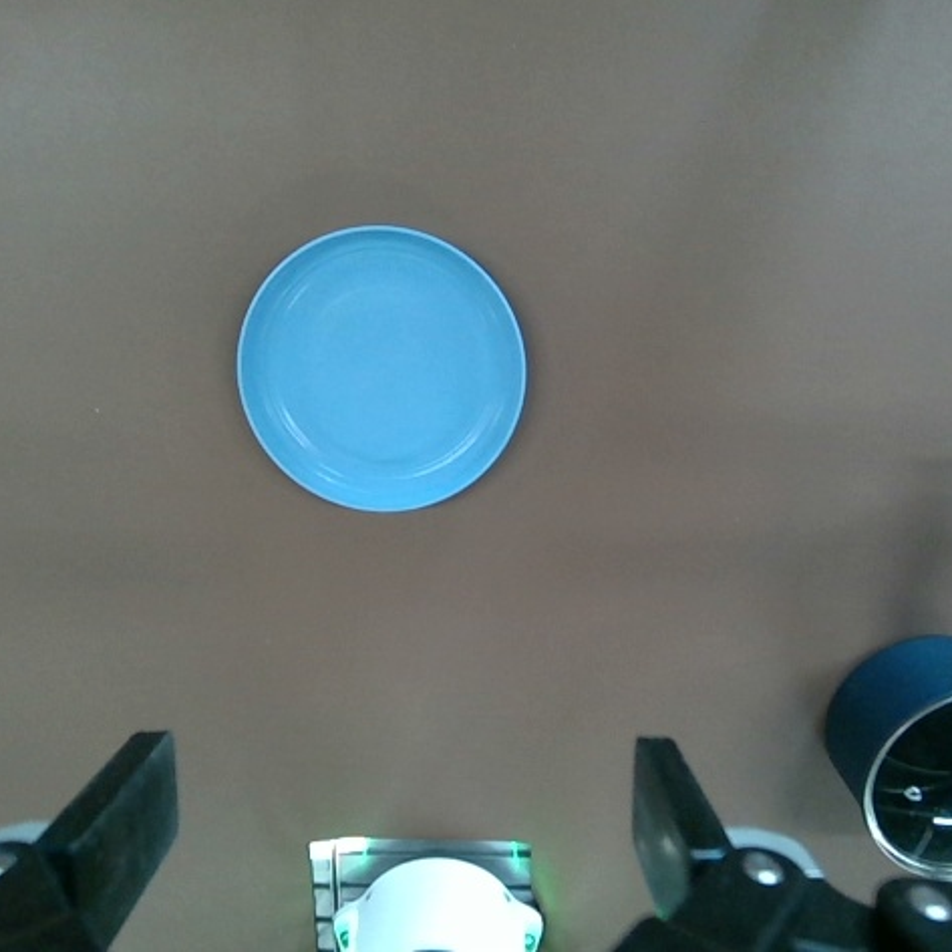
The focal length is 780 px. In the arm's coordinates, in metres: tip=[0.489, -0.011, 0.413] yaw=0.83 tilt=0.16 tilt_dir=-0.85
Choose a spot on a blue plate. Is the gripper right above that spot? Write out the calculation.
Blue plate: pixel (381, 363)
Where the gripper would land: (453, 397)
Offset right in the picture ≈ -0.051 m
Offset up in the picture ≈ 0.025 m
Picture right, in the arm's axes = (cos(yaw), sin(yaw)) = (cos(0.83), sin(0.83)) = (0.675, 0.738)
Picture up, in the arm's axes = (-sin(yaw), cos(yaw)) = (-0.738, 0.675)
Move = offset right × picture right + offset up × picture up = -0.051 × (0.675, 0.738) + 0.025 × (-0.738, 0.675) = (-0.053, -0.021) m
Target = tip + move = (0.489, -0.011) + (-0.053, -0.021) = (0.436, -0.032) m
Distance to move = √((-0.053)² + (-0.021)²) = 0.057 m
Lined up (within 0.02 m)? 0.057 ≥ 0.02, so no
